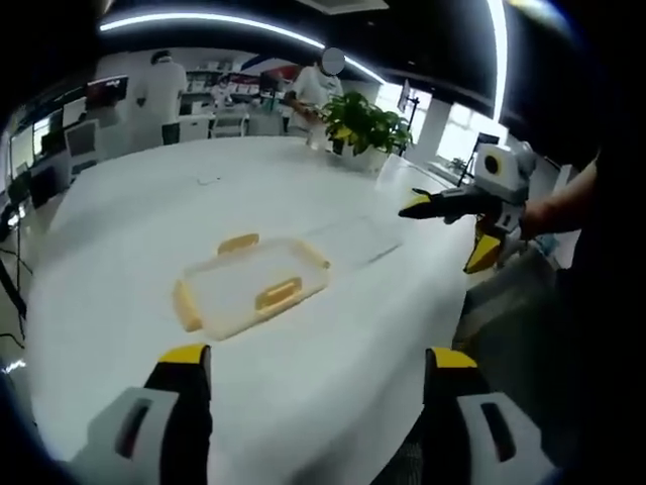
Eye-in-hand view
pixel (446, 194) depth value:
9.6 inches
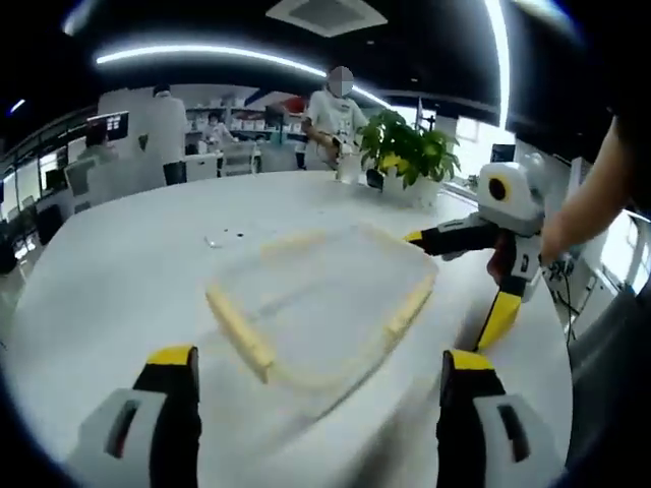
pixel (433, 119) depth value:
67.5 inches
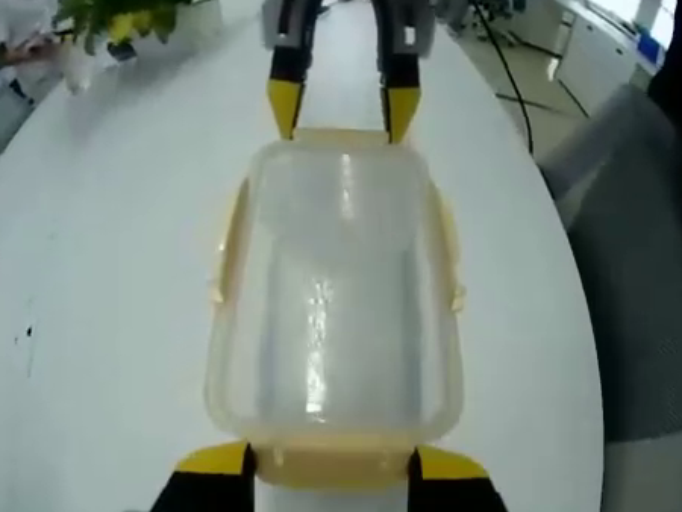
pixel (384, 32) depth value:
6.1 inches
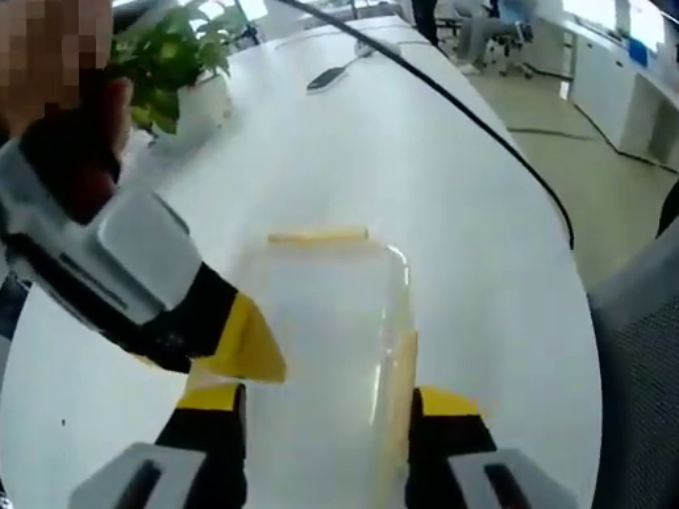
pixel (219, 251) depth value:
11.2 inches
